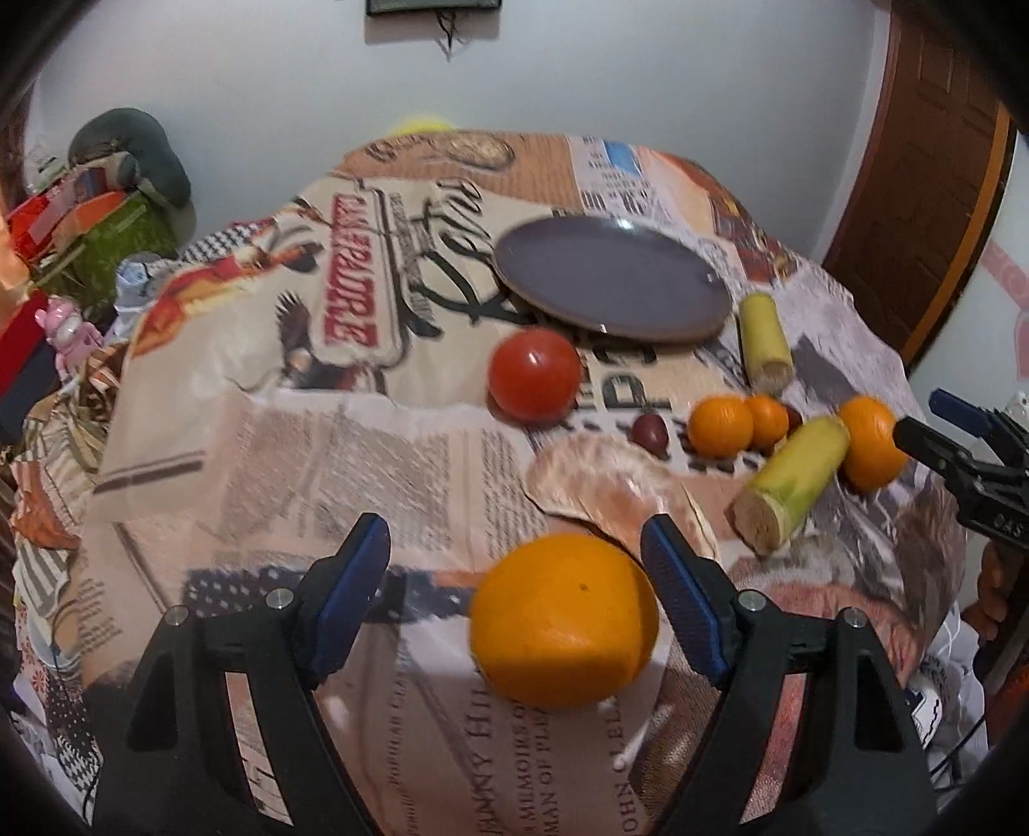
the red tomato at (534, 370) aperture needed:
4.6 cm
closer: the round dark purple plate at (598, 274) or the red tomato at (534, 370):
the red tomato
